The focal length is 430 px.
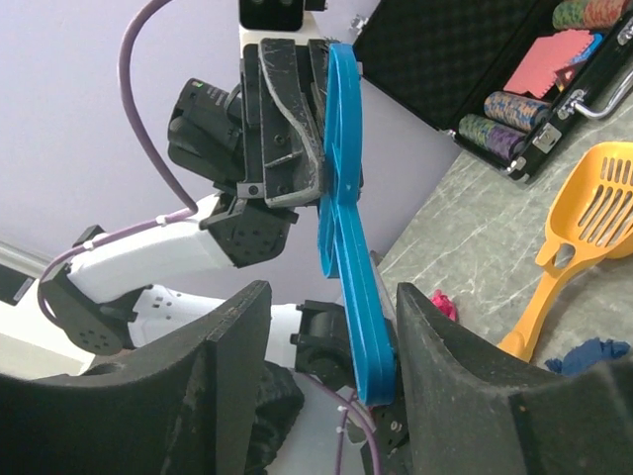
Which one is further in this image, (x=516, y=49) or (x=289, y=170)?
(x=516, y=49)

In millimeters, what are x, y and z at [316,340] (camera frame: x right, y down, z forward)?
(0, 118, 493)

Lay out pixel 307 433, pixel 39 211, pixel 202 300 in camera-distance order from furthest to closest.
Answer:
pixel 39 211 → pixel 307 433 → pixel 202 300

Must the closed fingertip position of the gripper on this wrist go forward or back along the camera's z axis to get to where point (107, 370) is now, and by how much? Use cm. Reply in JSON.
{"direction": "back", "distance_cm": 7.6}

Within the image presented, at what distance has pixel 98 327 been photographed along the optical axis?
48.7 centimetres

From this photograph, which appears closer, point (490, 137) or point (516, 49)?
point (490, 137)

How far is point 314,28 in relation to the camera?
28.6 centimetres

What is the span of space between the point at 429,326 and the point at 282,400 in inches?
26.95

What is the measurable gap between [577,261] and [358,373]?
12.75 inches

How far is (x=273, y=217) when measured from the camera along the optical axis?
1.210ft

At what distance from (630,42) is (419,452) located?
1.773 ft

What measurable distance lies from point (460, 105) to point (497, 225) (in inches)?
9.88

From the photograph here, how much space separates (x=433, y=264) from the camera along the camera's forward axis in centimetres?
62.0

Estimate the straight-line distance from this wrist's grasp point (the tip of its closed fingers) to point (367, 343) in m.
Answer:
0.036

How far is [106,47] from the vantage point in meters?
0.653

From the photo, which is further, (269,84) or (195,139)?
(195,139)

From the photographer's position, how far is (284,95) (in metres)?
0.239

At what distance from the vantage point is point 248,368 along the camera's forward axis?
115 millimetres

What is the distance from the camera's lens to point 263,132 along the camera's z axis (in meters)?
0.259

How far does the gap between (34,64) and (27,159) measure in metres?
0.147

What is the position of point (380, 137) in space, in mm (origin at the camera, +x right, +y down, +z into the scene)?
(111, -173, 732)

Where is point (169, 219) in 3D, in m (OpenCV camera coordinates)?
(-0.143, -0.018, 0.432)

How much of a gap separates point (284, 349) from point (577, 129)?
42.8cm

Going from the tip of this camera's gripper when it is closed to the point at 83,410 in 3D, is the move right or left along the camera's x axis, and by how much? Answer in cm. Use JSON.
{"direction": "left", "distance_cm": 3.2}

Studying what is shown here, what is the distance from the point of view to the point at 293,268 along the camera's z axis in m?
0.827

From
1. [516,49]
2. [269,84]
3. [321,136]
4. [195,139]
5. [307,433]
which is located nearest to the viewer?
[321,136]

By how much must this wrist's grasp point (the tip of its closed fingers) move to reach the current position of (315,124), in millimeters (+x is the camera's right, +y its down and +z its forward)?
(-6, -76, 72)
